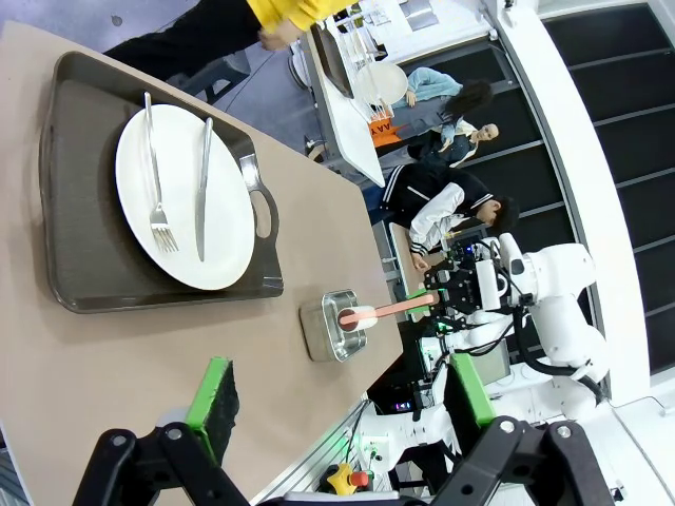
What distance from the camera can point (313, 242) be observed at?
32.53 inches

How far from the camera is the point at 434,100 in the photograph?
2952 mm

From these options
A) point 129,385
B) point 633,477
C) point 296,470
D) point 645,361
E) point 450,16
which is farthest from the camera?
point 450,16

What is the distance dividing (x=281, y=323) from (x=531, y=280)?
0.42m

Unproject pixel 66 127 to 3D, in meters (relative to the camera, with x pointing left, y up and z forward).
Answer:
(0.283, 0.139, 0.317)

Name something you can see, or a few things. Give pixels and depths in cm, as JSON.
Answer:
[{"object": "white plate", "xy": [227, 233], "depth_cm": 52.3}, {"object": "dark brown tray", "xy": [74, 190], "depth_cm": 31.7}]

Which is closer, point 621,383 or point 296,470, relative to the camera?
point 296,470

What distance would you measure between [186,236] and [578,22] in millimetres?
4967

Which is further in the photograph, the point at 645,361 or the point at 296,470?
the point at 645,361

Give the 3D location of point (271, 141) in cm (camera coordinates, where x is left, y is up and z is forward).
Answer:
(13.3, 24.2, 76.3)

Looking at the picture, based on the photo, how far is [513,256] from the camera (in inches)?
22.74

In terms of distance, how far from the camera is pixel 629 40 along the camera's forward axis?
3003 mm

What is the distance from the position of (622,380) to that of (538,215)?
85.75 inches

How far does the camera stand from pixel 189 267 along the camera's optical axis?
0.43 meters

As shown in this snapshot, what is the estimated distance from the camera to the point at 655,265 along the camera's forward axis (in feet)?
10.53

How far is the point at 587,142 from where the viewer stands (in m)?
3.42

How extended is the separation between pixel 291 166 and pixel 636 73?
4.62 meters

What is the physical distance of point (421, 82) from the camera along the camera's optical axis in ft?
9.49
